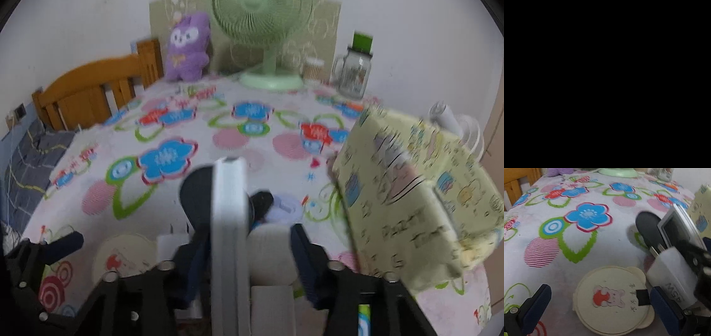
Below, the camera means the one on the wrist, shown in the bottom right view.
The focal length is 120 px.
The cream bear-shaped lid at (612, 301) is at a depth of 106 mm.
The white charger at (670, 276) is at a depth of 94 mm.
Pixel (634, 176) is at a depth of 405 mm.
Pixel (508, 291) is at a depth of 103 mm.
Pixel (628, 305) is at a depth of 105 mm.
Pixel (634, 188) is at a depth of 311 mm.
